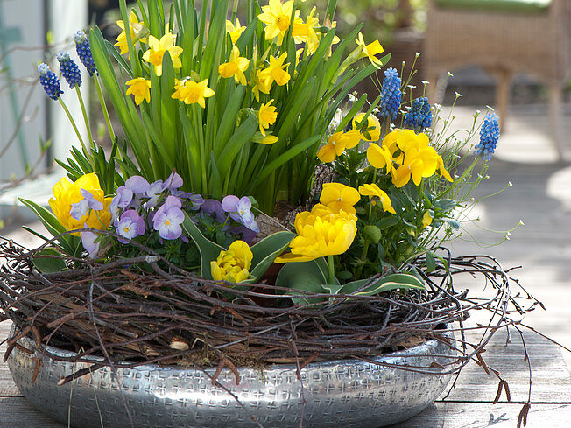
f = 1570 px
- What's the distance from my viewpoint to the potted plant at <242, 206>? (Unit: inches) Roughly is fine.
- 59 in
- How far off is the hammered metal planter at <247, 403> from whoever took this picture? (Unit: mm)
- 1435 mm
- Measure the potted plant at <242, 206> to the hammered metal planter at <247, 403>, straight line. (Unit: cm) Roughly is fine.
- 18 cm
